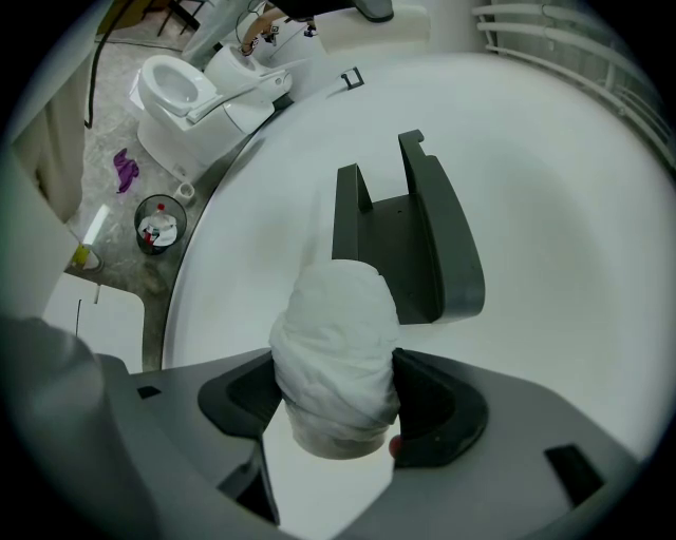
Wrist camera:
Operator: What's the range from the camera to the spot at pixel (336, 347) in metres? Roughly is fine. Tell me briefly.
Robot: I'd say 0.07 meters.
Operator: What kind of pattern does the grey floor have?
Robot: Mottled, marble-like
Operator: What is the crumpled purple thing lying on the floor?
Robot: It looks like a crumpled purple cloth or glove.
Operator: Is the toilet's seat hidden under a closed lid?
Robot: No, the lid is open.
